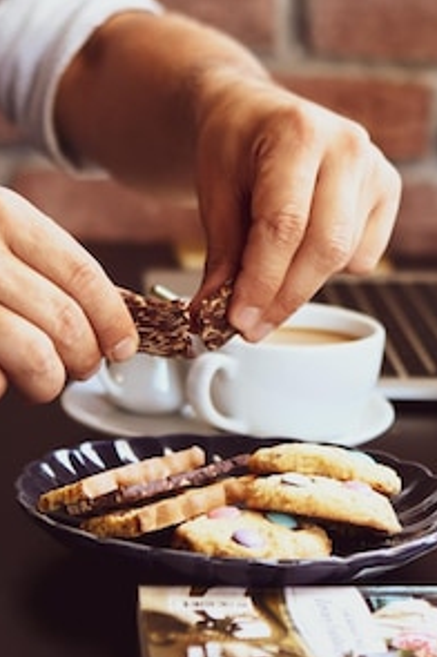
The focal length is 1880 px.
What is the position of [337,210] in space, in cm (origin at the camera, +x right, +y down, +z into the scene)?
(7, -7, 104)

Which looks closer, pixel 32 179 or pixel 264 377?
pixel 264 377

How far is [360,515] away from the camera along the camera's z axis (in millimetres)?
844

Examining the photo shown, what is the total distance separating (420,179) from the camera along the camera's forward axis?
166cm

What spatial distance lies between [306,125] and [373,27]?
1.84ft

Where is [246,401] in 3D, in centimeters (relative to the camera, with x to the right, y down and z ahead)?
(2, 4, 104)

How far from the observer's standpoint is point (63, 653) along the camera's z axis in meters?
0.80

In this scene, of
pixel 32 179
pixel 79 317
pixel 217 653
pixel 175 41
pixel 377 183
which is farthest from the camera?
pixel 32 179

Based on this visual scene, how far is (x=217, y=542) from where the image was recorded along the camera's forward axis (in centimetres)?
82

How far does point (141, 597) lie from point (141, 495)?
71mm

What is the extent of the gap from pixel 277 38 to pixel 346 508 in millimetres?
846

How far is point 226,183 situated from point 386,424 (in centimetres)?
19

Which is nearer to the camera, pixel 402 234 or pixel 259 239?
pixel 259 239

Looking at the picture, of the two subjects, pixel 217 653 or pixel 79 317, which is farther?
pixel 79 317

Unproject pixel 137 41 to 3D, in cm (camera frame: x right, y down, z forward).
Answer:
(-6, -22, 142)

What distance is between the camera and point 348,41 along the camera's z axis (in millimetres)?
1625

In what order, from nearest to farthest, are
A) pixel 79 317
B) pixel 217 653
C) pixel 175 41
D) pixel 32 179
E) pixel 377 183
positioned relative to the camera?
pixel 217 653 → pixel 79 317 → pixel 377 183 → pixel 175 41 → pixel 32 179

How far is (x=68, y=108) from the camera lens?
150cm

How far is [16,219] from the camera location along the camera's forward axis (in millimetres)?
922

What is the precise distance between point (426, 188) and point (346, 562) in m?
0.89

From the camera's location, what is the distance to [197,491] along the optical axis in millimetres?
863

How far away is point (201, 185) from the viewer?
1195 mm

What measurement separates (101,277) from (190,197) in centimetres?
53
